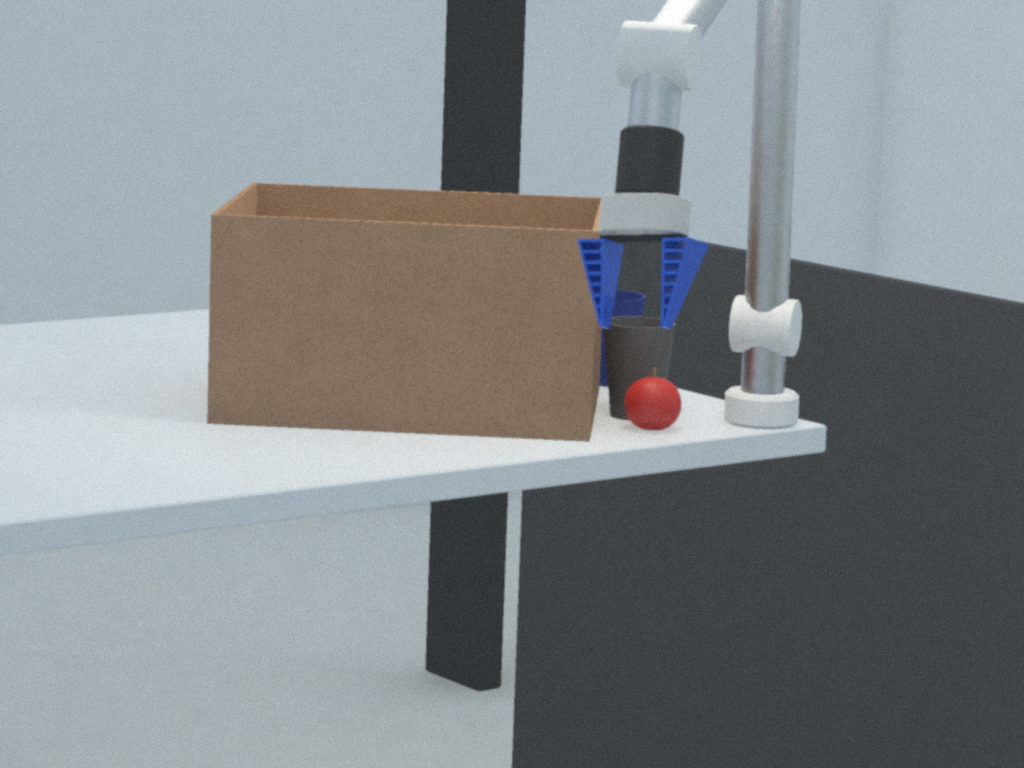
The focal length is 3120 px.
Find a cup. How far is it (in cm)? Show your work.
Location: (634, 356)
Edges: (606, 364), (667, 372)
Apparent size = sqrt((667 - 606)^2 + (372 - 364)^2) = 62 px
Physical size ≈ 6.7 cm
Depth = focal length * physical size / apparent size = 3120 * 6.7 / 62 = 337.2 cm
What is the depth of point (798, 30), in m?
3.282
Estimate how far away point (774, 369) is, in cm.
334.8
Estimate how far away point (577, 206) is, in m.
3.494
